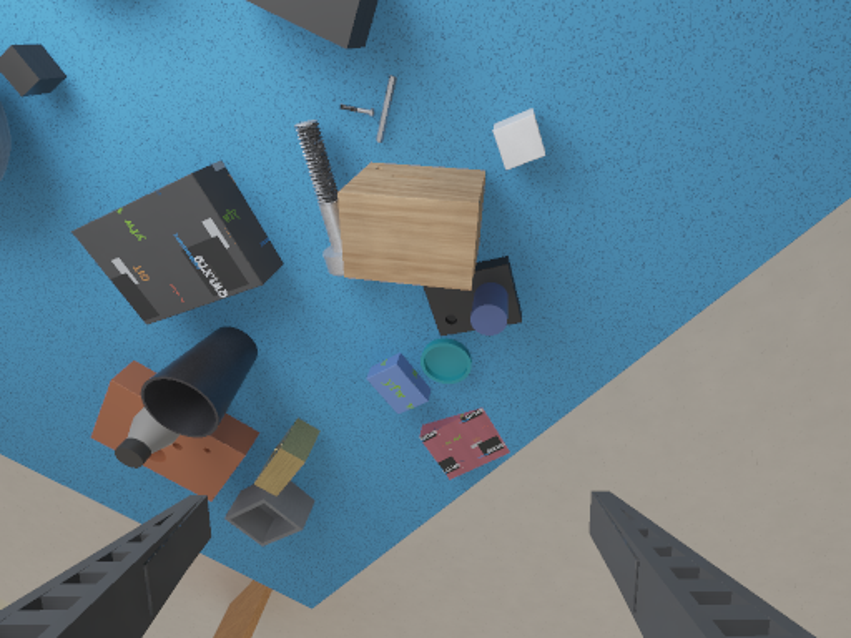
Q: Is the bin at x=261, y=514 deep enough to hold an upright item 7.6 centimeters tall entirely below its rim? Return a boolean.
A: false
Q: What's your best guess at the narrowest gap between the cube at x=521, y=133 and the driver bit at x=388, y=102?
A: 8.2 centimeters
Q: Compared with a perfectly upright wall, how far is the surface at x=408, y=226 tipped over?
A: 90°
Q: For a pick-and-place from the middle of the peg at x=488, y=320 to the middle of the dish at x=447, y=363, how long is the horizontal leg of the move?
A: 9.8 centimeters
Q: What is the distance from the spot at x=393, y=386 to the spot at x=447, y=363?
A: 6.4 centimeters
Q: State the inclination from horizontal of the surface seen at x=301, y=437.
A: 90°
